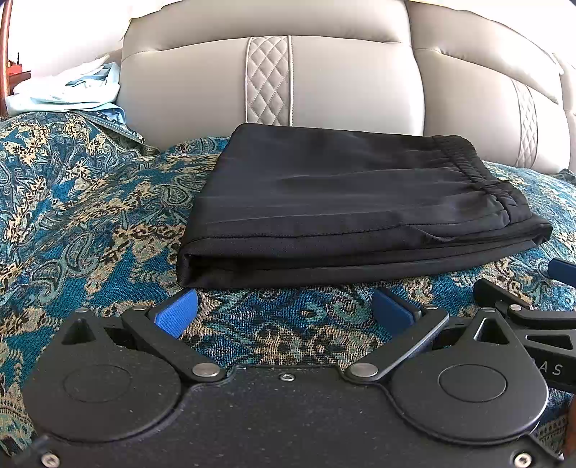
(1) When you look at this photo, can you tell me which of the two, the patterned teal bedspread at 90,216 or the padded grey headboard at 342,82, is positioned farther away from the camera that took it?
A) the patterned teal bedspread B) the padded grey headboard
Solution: B
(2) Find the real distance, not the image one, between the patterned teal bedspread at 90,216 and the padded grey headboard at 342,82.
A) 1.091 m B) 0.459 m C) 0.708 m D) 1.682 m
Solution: B
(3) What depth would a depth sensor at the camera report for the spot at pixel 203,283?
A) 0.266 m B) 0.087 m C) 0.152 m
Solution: C
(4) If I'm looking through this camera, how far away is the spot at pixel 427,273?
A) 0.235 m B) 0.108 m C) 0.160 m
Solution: C
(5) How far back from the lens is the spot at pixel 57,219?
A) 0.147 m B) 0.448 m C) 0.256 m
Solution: C
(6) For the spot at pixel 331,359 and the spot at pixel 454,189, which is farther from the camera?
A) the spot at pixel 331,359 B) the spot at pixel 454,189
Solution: B
